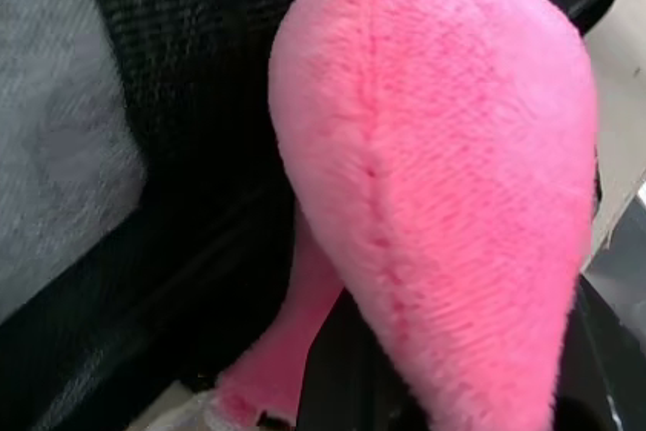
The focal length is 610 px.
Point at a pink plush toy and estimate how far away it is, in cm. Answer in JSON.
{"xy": [433, 94], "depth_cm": 5.7}
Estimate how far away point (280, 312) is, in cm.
9.4
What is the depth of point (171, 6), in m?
0.071
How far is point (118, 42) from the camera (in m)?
0.070
